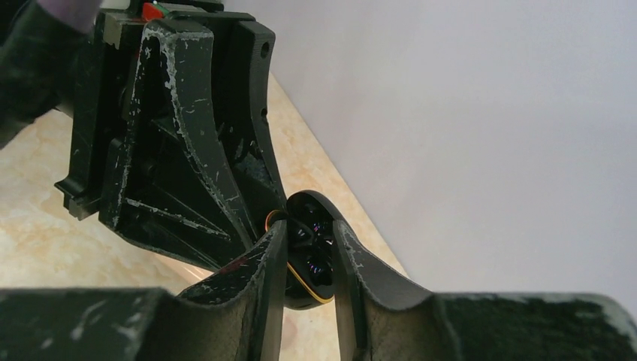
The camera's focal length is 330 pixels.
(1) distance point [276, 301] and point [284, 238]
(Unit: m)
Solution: 0.028 m.
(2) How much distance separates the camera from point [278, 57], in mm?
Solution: 709 mm.
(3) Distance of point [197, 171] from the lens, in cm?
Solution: 12.5 cm.
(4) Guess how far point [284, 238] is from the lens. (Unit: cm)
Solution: 12.5 cm.
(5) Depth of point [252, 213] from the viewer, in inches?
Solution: 6.7 in.
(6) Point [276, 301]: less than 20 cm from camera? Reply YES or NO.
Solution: YES.
